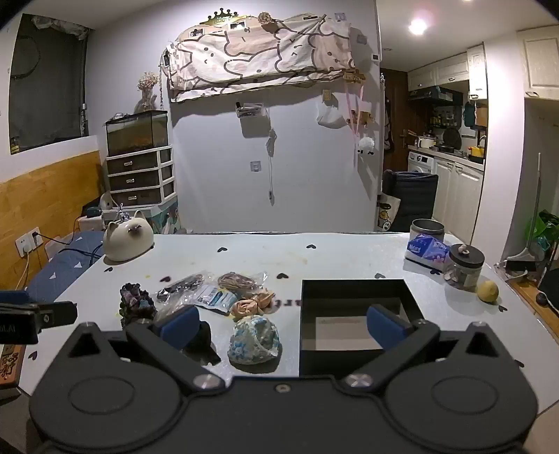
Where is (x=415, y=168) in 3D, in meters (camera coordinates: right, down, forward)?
(1.626, -0.914, 2.848)

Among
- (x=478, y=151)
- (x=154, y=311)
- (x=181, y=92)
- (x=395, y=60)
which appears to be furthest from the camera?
(x=395, y=60)

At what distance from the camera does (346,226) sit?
145.2cm

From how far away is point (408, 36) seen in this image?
1.535m

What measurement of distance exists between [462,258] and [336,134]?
0.964 meters

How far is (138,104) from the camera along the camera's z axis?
1172 millimetres

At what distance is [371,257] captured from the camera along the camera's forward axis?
0.684 m

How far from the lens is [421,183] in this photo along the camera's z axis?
1.380 meters

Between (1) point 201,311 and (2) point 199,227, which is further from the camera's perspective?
(2) point 199,227

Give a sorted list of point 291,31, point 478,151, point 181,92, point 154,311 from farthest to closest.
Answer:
point 478,151 > point 181,92 > point 291,31 > point 154,311

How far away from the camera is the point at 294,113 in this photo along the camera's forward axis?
3.972 ft

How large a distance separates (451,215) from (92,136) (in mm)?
3030

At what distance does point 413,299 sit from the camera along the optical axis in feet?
1.328

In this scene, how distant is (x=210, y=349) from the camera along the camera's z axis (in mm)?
395

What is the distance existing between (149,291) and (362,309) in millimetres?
479

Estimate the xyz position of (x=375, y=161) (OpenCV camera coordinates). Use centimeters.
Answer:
(48.7, -43.6, 129.5)

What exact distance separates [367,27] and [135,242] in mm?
1468

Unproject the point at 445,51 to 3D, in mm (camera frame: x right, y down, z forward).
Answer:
(1535, -1825, 1602)

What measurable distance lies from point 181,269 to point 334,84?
1.117m

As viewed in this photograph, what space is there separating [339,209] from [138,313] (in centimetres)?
119.1

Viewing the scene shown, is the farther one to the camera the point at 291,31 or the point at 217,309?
the point at 291,31

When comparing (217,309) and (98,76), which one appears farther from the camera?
(98,76)

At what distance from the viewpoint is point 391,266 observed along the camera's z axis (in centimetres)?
63.2
